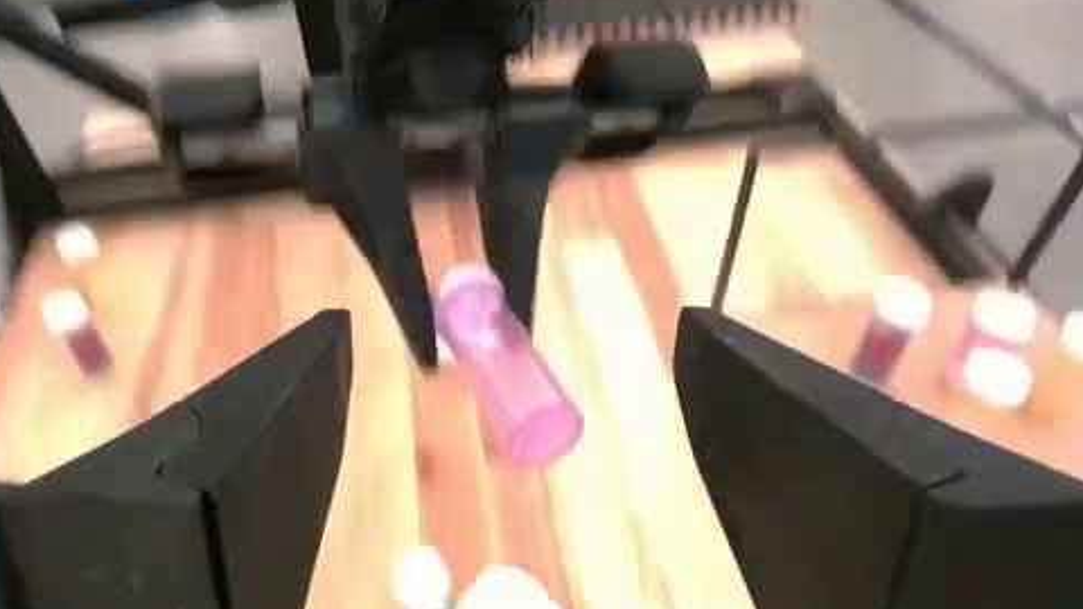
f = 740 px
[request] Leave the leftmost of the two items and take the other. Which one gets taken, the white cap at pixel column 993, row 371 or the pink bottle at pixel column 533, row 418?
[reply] The white cap
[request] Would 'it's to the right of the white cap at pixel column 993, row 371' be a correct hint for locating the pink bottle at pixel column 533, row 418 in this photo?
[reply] No
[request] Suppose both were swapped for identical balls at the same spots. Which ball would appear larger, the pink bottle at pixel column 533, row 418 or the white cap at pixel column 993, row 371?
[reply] The pink bottle
